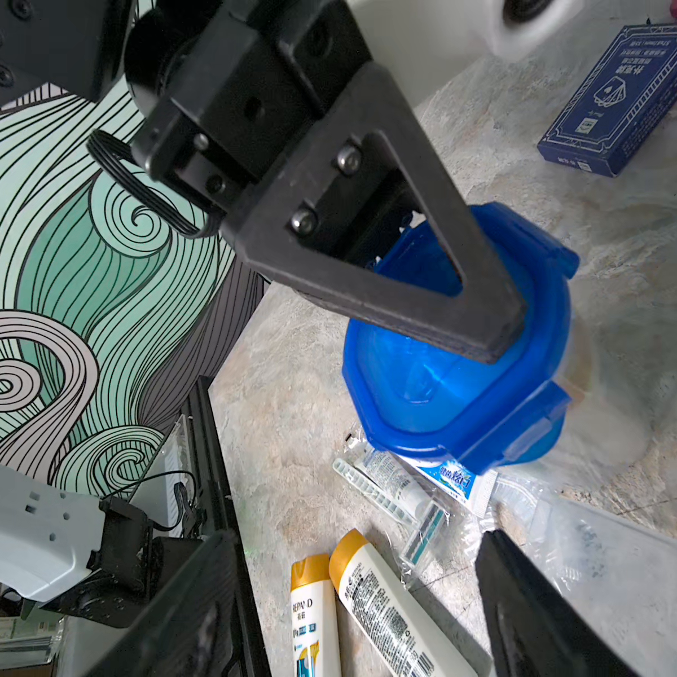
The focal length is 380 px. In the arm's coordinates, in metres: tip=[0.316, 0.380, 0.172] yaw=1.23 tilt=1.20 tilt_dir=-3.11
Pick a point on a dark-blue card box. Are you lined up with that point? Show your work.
Dark-blue card box: pixel (629, 96)
Going straight down, the gripper lands at: (573, 582)
Offset right in the picture ≈ 0.121 m
Offset up in the picture ≈ 0.252 m
Picture right, in the arm's axes = (cos(yaw), sin(yaw)) = (cos(1.23), sin(1.23)) = (0.334, 0.942)
Picture up, in the arm's axes = (-sin(yaw), cos(yaw)) = (-0.942, 0.334)
Move = offset right × picture right + offset up × picture up = 0.121 × (0.334, 0.942) + 0.252 × (-0.942, 0.334) = (-0.197, 0.198) m
Target = tip + move = (0.316, 0.380) + (-0.197, 0.198) = (0.119, 0.578) m
Distance to move = √((-0.197)² + 0.198²) = 0.279 m
Lined up (within 0.02 m)? 0.279 ≥ 0.02, so no
